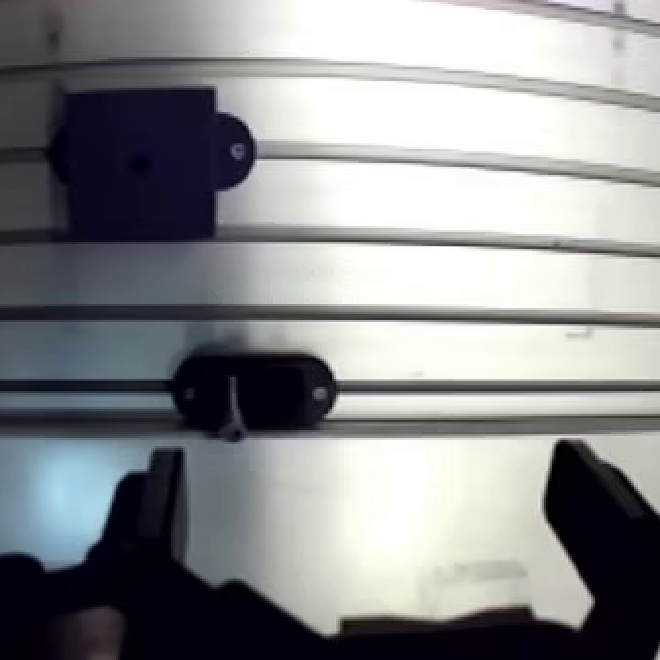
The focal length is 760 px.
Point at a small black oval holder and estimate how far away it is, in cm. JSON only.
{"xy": [254, 387], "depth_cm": 47.3}
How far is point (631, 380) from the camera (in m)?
0.489
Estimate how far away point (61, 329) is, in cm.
46.7
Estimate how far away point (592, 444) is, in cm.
49.3
